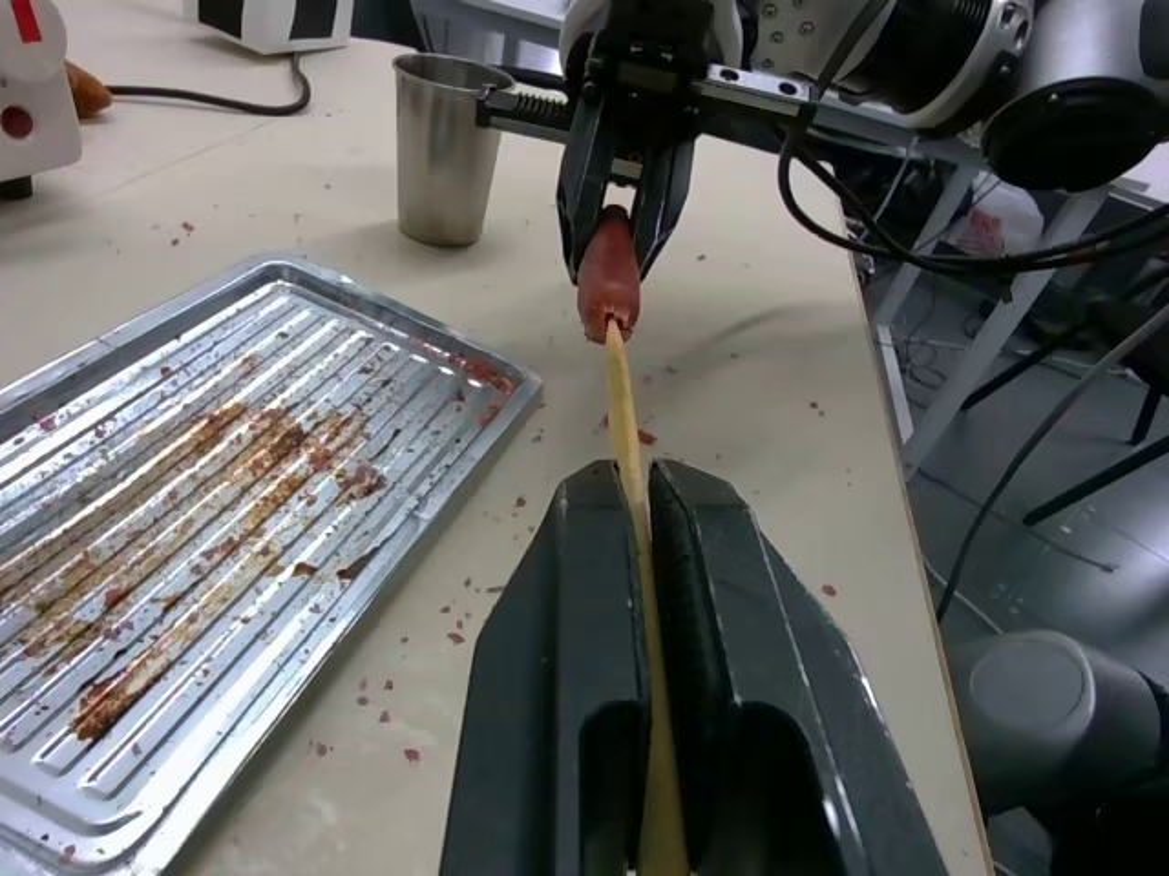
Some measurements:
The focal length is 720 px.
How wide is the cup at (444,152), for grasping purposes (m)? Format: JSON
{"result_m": 0.052}
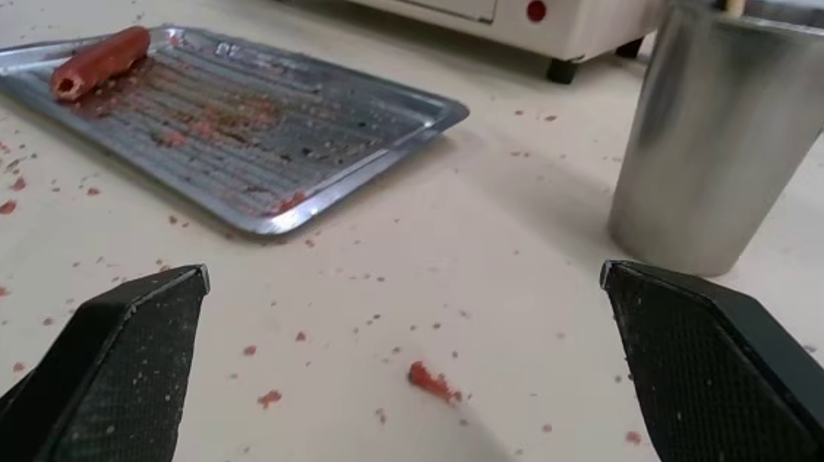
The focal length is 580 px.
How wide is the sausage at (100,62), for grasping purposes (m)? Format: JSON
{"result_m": 0.021}
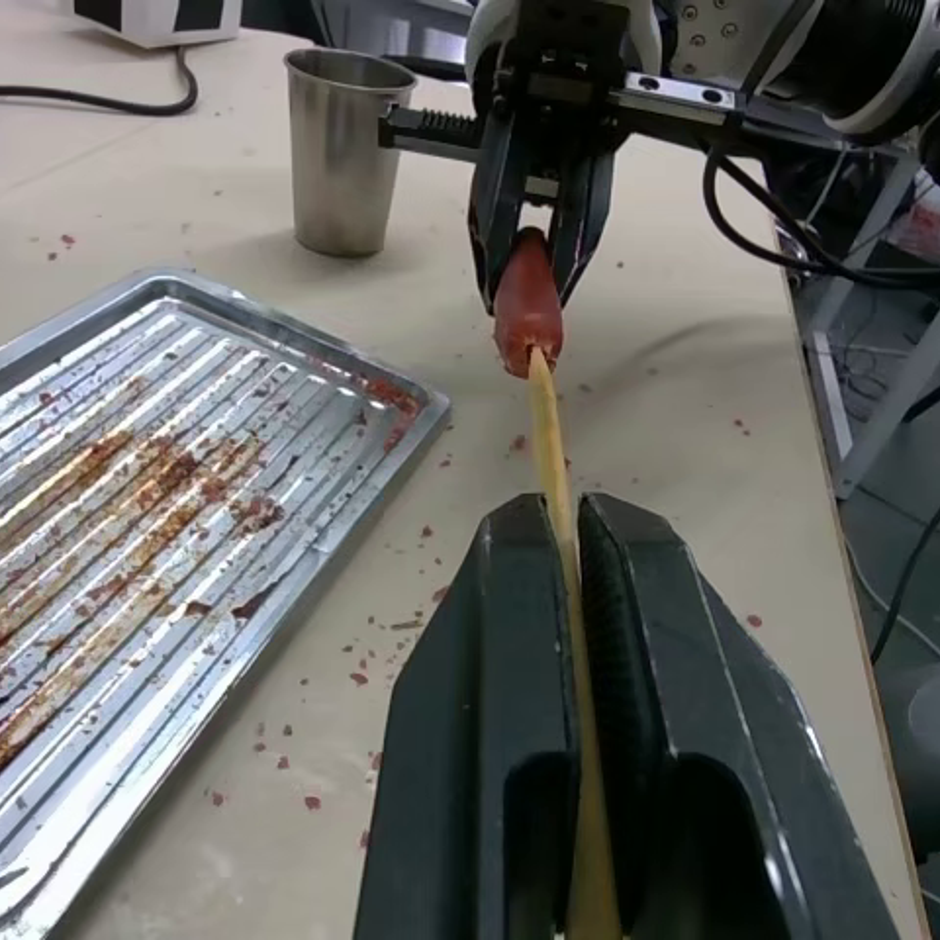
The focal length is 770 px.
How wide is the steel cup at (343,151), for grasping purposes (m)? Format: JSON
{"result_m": 0.052}
